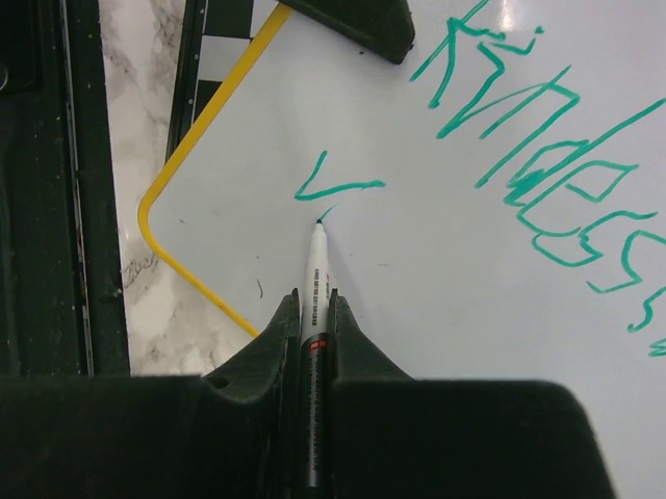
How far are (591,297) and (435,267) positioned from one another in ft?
0.235

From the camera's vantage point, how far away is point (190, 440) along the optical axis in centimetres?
3.5

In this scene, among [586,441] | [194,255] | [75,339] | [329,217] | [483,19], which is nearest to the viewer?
[586,441]

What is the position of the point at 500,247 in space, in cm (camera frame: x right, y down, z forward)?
(7.4, -0.2, 18.5)

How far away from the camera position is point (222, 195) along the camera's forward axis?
0.207m

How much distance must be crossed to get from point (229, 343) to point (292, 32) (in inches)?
8.83

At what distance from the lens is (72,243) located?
313 millimetres

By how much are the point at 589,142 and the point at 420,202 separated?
6.8 cm

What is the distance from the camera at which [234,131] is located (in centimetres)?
18.8

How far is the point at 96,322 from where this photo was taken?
31.1 centimetres

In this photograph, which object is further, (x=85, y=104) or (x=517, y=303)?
(x=85, y=104)

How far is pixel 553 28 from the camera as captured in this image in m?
0.140

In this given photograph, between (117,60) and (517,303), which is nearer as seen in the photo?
(517,303)

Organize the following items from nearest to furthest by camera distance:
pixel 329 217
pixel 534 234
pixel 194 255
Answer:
pixel 534 234 < pixel 329 217 < pixel 194 255

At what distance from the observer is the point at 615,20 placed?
13.5cm

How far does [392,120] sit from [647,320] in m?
0.148

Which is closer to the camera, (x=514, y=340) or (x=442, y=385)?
(x=442, y=385)

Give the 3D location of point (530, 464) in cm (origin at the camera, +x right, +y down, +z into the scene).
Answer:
(1.6, 1.7, 3.3)

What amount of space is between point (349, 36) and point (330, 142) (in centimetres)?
4.4

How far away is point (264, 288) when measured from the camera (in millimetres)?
231

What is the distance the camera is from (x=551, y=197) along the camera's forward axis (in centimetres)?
16.8

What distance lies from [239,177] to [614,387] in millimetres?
217

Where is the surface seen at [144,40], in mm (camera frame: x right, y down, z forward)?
(-156, -172, 328)
